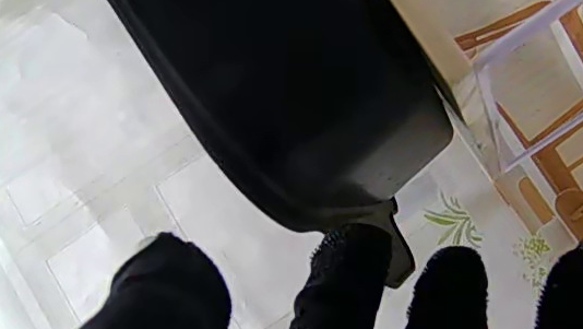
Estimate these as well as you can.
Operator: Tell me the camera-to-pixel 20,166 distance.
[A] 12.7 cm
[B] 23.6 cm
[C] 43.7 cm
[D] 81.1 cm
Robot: D
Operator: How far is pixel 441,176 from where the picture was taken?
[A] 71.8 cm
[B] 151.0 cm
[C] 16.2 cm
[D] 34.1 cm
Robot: A
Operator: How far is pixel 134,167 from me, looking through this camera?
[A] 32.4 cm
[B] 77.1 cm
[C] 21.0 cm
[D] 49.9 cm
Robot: B
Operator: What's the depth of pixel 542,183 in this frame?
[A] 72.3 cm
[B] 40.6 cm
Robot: A
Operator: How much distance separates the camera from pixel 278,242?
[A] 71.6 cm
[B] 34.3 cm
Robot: A
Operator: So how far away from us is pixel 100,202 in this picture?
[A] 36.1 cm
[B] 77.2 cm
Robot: B
